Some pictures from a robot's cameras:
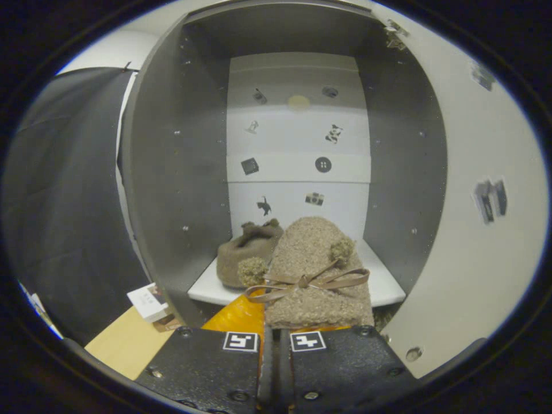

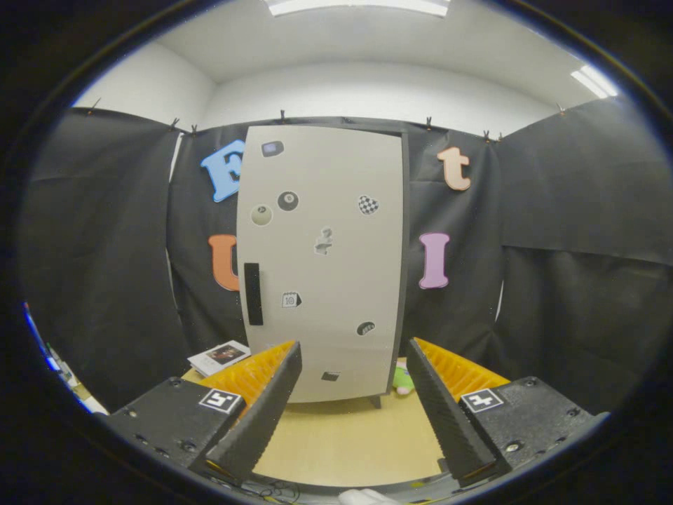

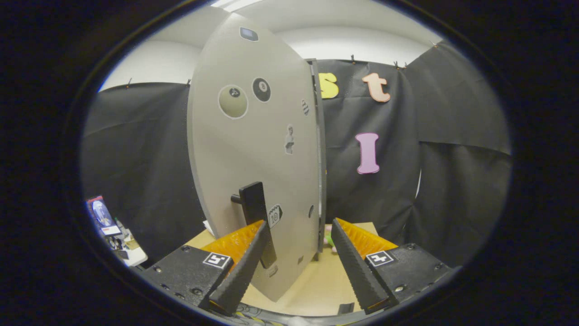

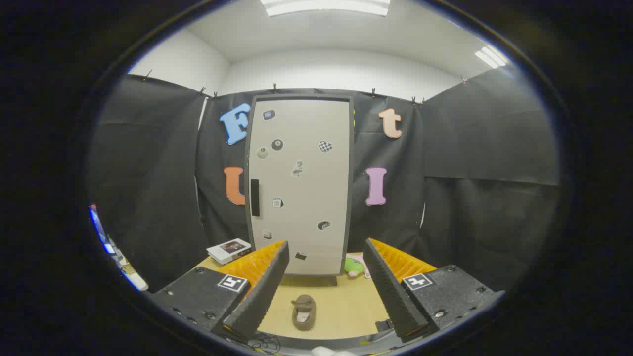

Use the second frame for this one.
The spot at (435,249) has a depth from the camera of 39 inches.
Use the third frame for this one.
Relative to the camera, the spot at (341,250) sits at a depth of 4 inches.
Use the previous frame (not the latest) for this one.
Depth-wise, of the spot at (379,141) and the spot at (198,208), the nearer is the spot at (379,141).
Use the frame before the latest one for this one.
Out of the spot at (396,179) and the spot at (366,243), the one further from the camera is the spot at (396,179).
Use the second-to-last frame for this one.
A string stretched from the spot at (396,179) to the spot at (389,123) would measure 17 inches.
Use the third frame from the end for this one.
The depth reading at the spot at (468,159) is 37 inches.
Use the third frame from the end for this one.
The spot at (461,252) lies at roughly 39 inches from the camera.
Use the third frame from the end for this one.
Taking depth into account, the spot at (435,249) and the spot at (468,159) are 23 inches apart.
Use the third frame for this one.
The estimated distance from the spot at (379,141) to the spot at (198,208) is 58 inches.
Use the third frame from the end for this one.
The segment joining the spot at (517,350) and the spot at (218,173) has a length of 72 inches.
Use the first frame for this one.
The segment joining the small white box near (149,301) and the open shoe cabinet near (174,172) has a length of 19 inches.
